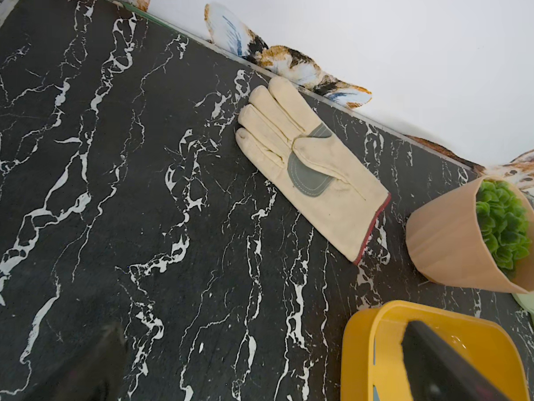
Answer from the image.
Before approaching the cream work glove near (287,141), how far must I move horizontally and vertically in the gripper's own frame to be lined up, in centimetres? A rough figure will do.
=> It's 3 centimetres right and 6 centimetres down in the gripper's frame.
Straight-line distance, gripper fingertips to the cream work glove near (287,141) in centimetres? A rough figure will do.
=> The gap is 33 centimetres.
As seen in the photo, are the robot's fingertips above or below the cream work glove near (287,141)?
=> In the photo, the robot's fingertips are below the cream work glove near (287,141).
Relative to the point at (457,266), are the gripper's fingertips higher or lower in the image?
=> The gripper's fingertips are lower in the image.
